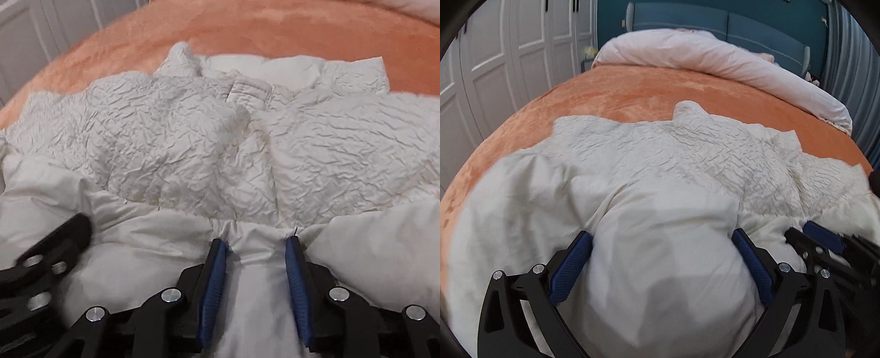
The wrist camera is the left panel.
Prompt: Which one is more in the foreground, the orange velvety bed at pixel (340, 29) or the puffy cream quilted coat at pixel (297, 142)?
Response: Closer: the puffy cream quilted coat

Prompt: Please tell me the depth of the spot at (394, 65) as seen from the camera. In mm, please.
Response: It's 273 millimeters away.

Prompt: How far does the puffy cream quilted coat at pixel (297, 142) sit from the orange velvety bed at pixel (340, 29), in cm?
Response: Looks like 39.7 centimeters.

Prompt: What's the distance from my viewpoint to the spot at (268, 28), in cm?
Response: About 39.4 centimeters.

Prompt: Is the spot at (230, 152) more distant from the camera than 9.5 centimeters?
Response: Yes.

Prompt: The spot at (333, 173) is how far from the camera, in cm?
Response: I'd say 10.3 centimeters.

